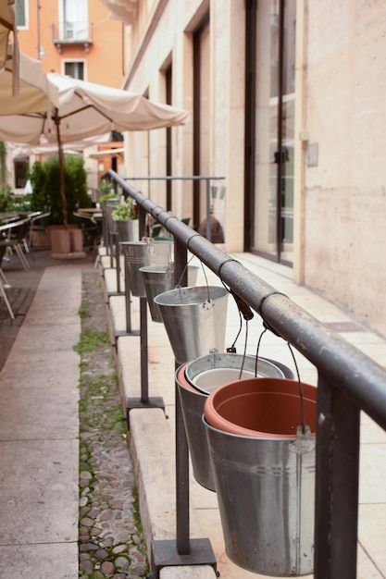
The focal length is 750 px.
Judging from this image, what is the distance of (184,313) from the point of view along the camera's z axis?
2.03 m

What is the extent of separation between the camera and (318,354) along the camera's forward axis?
104 centimetres

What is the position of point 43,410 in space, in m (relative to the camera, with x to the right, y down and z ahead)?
(-0.89, 0.72, 4.49)

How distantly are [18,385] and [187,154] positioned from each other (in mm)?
9747

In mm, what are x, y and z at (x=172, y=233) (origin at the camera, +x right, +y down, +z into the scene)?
(-63, -173, 2326)

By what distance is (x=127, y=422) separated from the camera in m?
4.00

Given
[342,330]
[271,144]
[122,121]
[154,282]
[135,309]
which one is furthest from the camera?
[122,121]

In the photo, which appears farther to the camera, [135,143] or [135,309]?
[135,143]

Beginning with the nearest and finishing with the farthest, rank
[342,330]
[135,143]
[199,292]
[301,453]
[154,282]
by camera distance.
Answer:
[301,453] → [199,292] → [154,282] → [342,330] → [135,143]

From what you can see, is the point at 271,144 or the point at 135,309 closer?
the point at 135,309

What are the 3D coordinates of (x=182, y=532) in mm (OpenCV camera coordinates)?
(-32, 763, 2367)

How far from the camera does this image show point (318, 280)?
6.70 meters

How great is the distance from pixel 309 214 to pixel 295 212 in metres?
0.30

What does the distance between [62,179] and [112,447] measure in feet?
35.1

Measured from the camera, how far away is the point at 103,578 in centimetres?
266

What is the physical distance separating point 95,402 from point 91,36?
37.4 metres

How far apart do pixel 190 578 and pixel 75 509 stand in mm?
1022

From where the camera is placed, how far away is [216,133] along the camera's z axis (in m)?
11.1

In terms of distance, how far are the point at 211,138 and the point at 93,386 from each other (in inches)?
271

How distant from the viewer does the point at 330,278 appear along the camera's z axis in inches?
250

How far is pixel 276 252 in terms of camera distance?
904 cm

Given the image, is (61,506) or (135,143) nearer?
(61,506)

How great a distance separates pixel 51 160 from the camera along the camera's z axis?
53.1 ft
